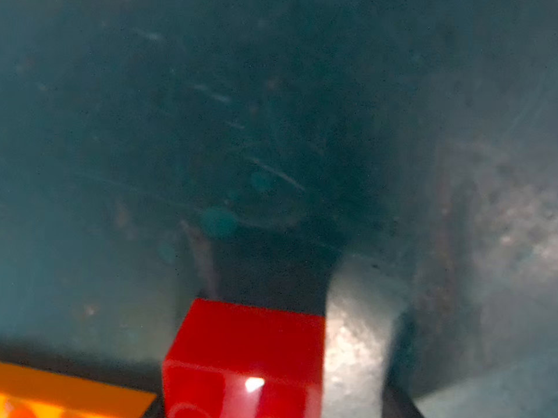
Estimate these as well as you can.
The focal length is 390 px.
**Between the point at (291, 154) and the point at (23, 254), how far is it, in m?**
The distance is about 0.072 m.

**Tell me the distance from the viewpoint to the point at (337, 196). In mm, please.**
Depth: 80 mm.

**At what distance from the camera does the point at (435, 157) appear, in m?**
Depth: 0.074 m.

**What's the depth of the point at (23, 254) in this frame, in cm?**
I'd estimate 9.6 cm.

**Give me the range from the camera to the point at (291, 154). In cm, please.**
It's 7.7 cm away.

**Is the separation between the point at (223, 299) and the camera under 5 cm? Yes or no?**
No

